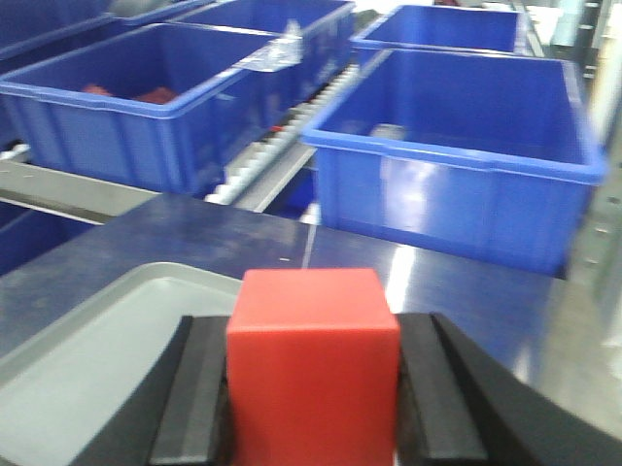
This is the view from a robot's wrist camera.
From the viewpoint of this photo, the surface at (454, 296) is 52.3 centimeters away.
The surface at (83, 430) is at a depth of 35.9 centimeters.
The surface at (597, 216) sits 80.8 centimeters from the camera.
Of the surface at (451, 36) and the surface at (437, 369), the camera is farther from the surface at (451, 36).
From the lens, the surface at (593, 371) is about 43.0 centimeters away.
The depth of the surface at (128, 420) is 7.9 centimeters.
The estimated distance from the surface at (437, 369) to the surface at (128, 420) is 5.8 centimeters.
